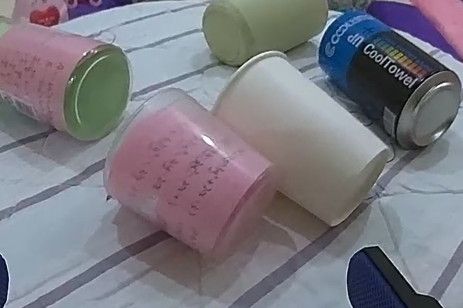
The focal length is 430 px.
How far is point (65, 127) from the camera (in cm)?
26.9
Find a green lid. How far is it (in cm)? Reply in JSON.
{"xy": [100, 93], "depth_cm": 27.9}
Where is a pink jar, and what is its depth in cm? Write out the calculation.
Location: (187, 187)
Opposite edges: (156, 227), (220, 120)
Apparent size = √((220 - 156)² + (227 - 120)²) = 125 px
True size ≈ 6.0 cm
Depth = focal length · true size / apparent size = 430 · 6.0 / 125 = 20.6 cm
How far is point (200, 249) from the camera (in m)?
0.191
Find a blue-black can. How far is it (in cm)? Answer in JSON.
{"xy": [390, 79], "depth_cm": 26.5}
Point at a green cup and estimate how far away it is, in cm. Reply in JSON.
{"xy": [264, 12], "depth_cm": 35.0}
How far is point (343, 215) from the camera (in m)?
0.210
